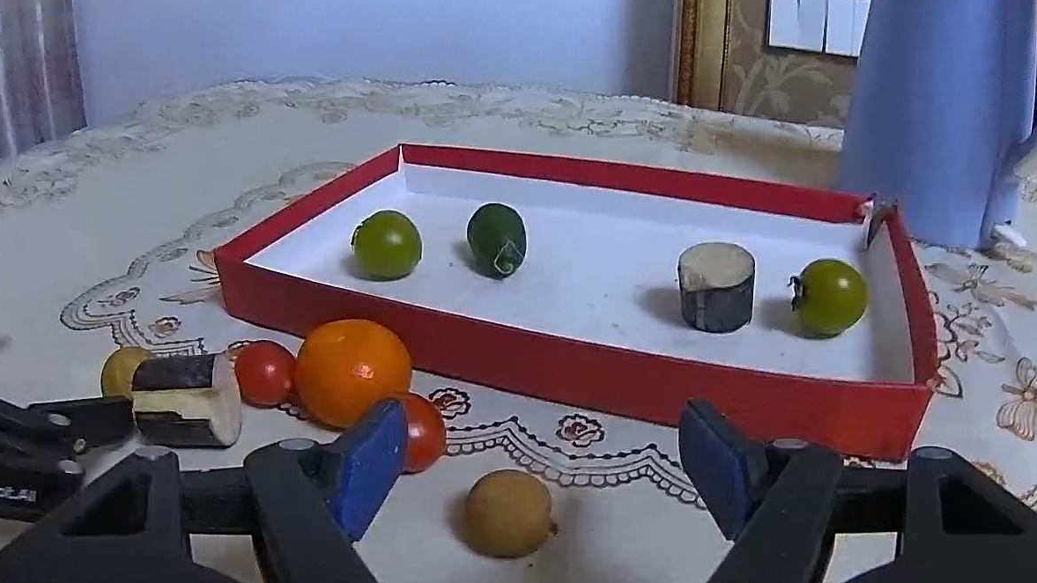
Compared with the blue kettle, is the red tray at column 534, row 343 further right or left in the photo?
Left
Would a person carrying the small red tomato at column 265, row 367 over to the blue kettle have to move it toward the right or the left side of the photo?
Right
Moving the dark green fruit at column 495, row 228 toward the small red tomato at column 265, row 367: is that a move to the left or to the right in this view?
Left
If the blue kettle is your reference, is the red tray at column 534, row 343 up or down in this image?
Down
Is the dark green fruit at column 495, row 228 too wide to fit in a gripper that opens to 1 centimetre?
Yes
Is the red tray at column 534, row 343 closer to the camera than the blue kettle? Answer closer if so, farther if not.
Closer
To reach the blue kettle, which vertical direction in the picture must the small red tomato at column 265, row 367 travel?
Up
